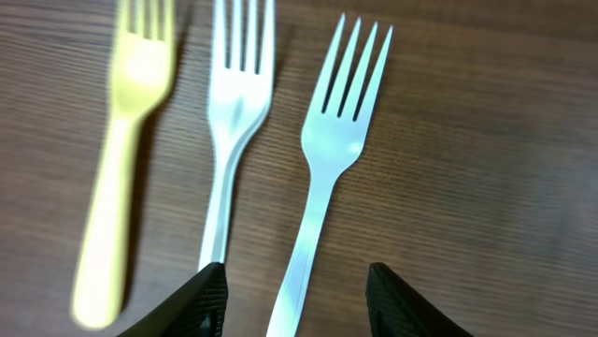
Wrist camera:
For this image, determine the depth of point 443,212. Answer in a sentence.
The camera is separated from point 443,212 by 14.0 centimeters.
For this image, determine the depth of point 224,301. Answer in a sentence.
The camera is separated from point 224,301 by 9.4 centimeters.
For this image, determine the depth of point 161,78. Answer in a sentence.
The camera is separated from point 161,78 by 13.2 centimeters.
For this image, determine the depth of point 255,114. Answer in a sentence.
The camera is separated from point 255,114 by 13.3 centimeters.
